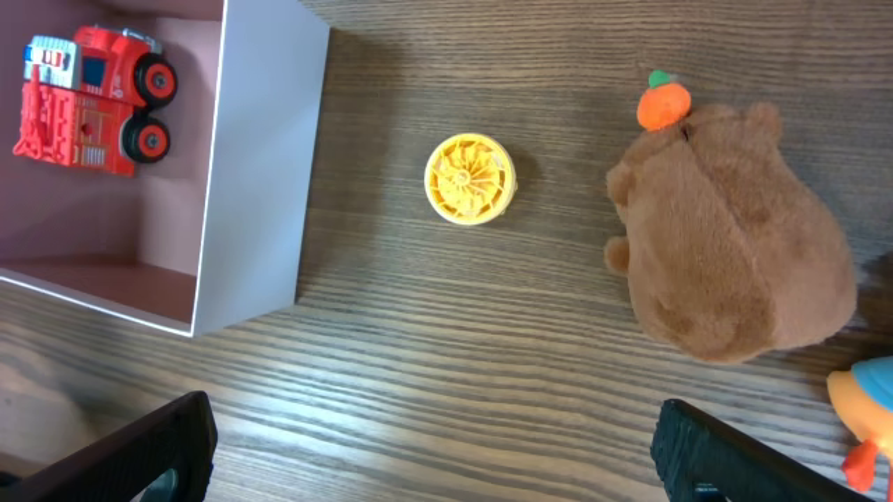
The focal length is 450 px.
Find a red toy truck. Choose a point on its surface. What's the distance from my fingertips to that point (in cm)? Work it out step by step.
Where the fingertips would meet: at (441, 415), depth ≈ 9.5 cm
Red toy truck: at (101, 77), depth ≈ 28.7 cm
Forward = object depth - fingertip depth = 28.7 - 9.5 = 19.2 cm
Right of the fingertips ≈ -21.8 cm
Down from the fingertips ≈ -14.5 cm
Straight-line distance = √(forward² + right² + down²) = √(19.2² + (-21.8)² + (-14.5)²) = 32.5 cm
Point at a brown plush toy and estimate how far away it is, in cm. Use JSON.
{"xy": [730, 255], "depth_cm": 16.2}
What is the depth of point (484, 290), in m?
0.280
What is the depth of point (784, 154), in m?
0.232
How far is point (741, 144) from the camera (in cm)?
18.0
